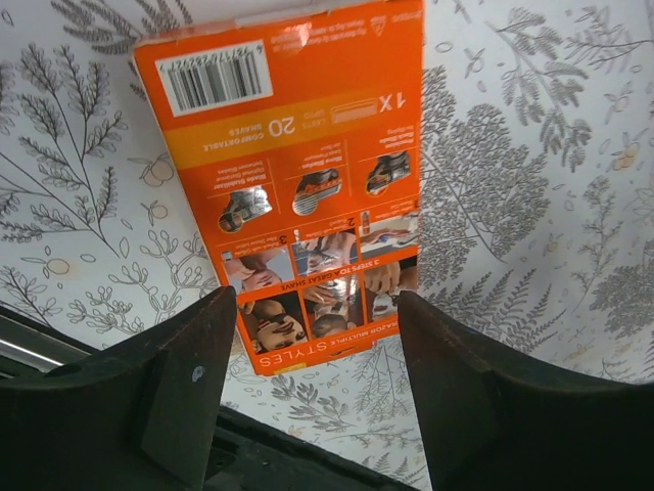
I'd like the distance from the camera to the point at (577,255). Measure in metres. In camera coordinates, the point at (577,255) has a depth of 0.282 m.
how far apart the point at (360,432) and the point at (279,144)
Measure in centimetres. Taking depth into account, the point at (360,432) and the point at (279,144) are 28.6 cm apart.
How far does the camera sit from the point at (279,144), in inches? From the viewpoint of this photo, the point at (279,144) is 6.0 in away.
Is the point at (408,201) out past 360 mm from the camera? no
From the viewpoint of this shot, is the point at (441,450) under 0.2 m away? yes
